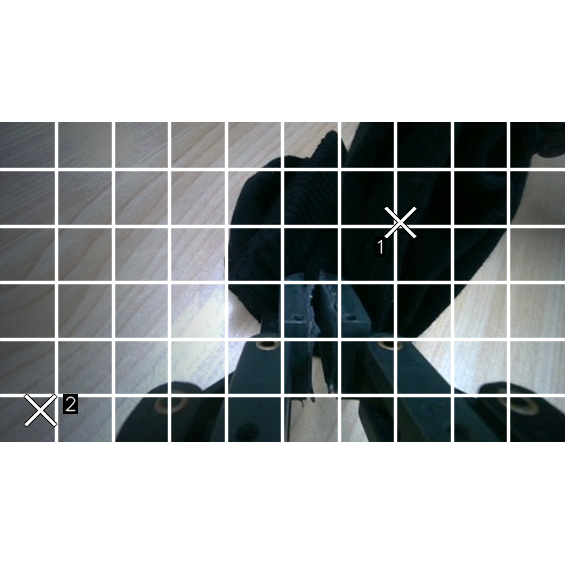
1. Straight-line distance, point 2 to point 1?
around 11.8 cm
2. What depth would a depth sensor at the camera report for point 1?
around 6.8 cm
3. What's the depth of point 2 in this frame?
around 8.9 cm
